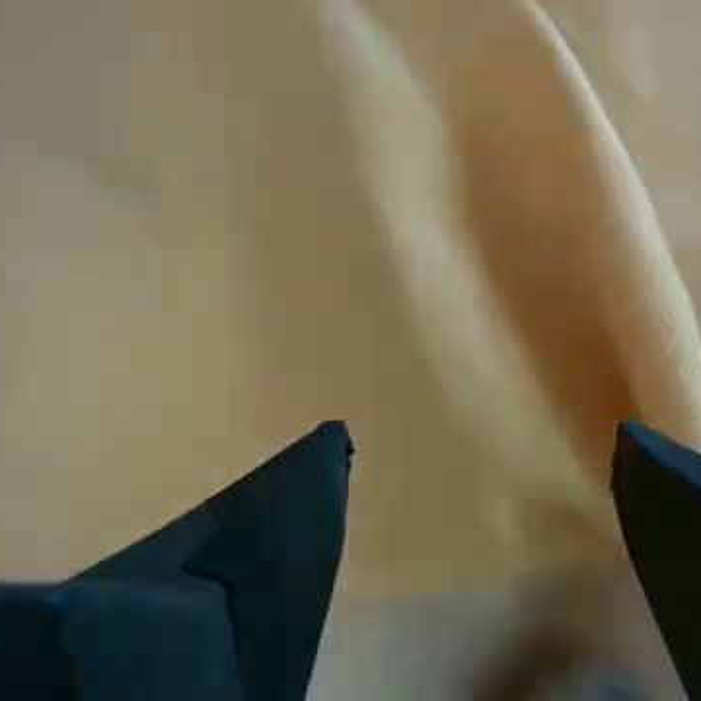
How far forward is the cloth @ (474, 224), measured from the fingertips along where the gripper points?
13.2 centimeters

